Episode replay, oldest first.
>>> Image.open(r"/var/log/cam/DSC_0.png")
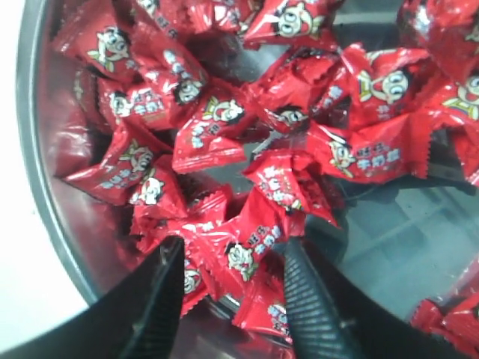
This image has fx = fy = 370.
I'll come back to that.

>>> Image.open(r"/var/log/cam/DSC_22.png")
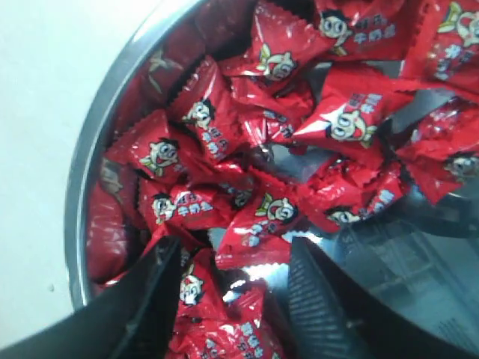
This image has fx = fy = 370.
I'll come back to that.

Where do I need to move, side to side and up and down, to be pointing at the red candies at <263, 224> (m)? The planar move that aligns the end effector with the red candies at <263, 224> is 0.010 m right and 0.005 m up.
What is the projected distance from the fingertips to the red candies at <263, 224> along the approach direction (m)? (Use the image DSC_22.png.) The axial distance from the jaws to the red candies at <263, 224> is 0.016 m.
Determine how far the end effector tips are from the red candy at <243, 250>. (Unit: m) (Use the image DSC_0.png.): Distance from the fingertips to the red candy at <243, 250>: 0.021 m.
